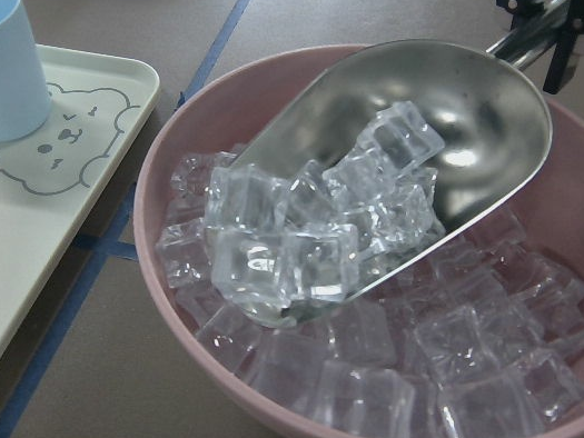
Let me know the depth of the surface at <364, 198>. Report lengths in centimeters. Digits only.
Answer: 20.6
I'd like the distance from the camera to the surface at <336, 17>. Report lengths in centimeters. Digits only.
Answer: 44.4
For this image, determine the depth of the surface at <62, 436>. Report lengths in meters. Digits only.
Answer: 0.236
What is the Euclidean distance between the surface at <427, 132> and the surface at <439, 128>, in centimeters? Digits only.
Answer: 0.6
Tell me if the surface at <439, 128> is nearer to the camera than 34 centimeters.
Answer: Yes
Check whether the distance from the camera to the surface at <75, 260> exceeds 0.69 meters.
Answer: No
